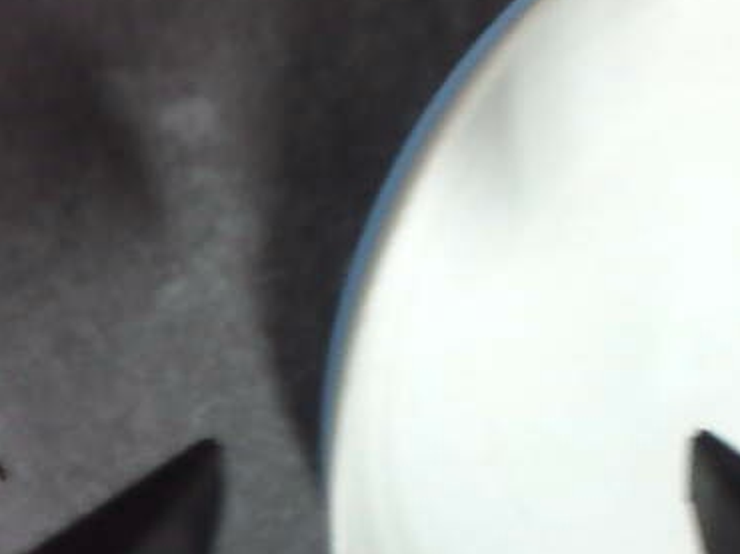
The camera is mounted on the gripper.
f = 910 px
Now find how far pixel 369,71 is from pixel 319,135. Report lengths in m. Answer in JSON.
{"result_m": 0.015}
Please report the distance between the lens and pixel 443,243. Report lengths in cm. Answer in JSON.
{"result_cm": 16.3}
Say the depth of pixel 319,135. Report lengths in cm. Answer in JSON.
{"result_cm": 16.6}
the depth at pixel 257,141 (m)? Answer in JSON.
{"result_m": 0.162}
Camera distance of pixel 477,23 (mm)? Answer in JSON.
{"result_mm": 169}
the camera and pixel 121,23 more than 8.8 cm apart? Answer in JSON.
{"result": true}
